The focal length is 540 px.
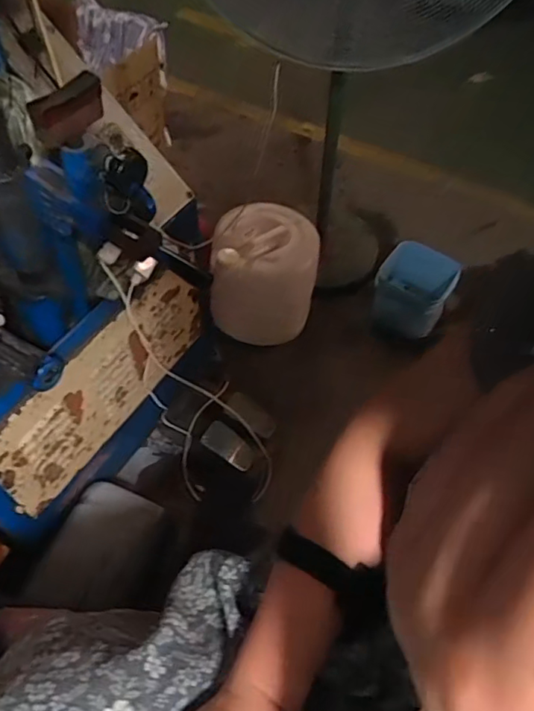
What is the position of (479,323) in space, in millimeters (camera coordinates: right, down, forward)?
(702, -107, 1788)

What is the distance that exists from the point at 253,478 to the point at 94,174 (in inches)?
37.03

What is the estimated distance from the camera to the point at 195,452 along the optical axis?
1.38 m

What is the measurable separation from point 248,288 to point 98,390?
23.01 inches

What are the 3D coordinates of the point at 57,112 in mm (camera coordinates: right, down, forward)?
(-224, -259, 578)

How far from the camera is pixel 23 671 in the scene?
16.63 inches

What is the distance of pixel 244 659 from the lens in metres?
0.39

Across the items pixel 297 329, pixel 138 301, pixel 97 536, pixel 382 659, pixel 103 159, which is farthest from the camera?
pixel 297 329

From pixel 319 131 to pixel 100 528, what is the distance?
1.90 metres

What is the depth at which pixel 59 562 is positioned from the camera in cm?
113.5

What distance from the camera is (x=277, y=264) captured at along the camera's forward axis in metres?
1.43

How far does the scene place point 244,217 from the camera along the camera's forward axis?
1494 mm

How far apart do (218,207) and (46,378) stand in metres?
1.50

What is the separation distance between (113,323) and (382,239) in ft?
4.52

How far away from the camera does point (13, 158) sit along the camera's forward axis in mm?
733

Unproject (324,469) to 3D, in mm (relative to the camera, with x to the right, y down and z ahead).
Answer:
(177, 354, 1679)

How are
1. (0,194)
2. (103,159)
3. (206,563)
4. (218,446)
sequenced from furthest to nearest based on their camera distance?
1. (218,446)
2. (0,194)
3. (103,159)
4. (206,563)

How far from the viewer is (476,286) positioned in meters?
1.80

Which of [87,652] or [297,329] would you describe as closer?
[87,652]

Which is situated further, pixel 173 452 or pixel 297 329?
pixel 297 329

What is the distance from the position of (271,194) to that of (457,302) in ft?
2.92

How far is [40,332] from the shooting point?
3.595 feet

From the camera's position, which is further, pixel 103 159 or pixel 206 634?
pixel 103 159
